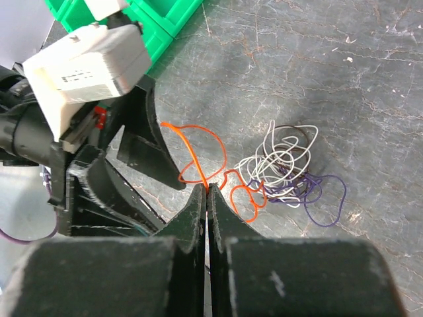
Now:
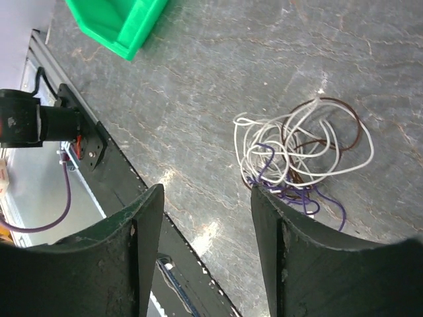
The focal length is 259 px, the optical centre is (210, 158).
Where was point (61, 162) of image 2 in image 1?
[45, 184]
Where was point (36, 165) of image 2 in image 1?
[9, 190]
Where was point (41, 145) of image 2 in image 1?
[37, 164]
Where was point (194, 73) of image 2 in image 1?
[184, 105]
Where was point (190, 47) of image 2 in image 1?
[180, 85]
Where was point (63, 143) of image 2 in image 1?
[46, 166]
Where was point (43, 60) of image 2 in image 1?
hidden
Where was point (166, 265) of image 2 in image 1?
hidden
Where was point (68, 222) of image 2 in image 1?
hidden
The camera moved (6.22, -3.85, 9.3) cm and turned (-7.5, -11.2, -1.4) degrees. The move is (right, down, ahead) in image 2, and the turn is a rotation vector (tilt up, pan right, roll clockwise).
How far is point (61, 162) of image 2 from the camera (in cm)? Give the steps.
Same point in image 1: (45, 184)
Lens distortion: small
With the camera's turn undone = (45, 184) rotated by (7.5, 11.2, 1.4) degrees = (109, 146)
Disparity in x = 109 - 61 = 48 px
Pixels from centre = 109 - 210 = -101 px
Depth = (focal length * move right - pixels from centre * move ahead) / disparity = (259 * 6.22 - (-101) * 9.3) / 48 = (1610.98 - (-939.3)) / 48 = 2550.28 / 48 = 53.1 cm
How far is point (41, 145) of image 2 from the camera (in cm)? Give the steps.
Same point in image 1: (37, 164)
Lens distortion: small
With the camera's turn undone = (37, 164) rotated by (7.5, 11.2, 1.4) degrees = (102, 128)
Disparity in x = 102 - 41 = 61 px
Pixels from centre = 102 - 210 = -108 px
Depth = (focal length * move right - pixels from centre * move ahead) / disparity = (259 * 6.22 - (-108) * 9.3) / 61 = (1610.98 - (-1004.4)) / 61 = 2615.38 / 61 = 42.9 cm
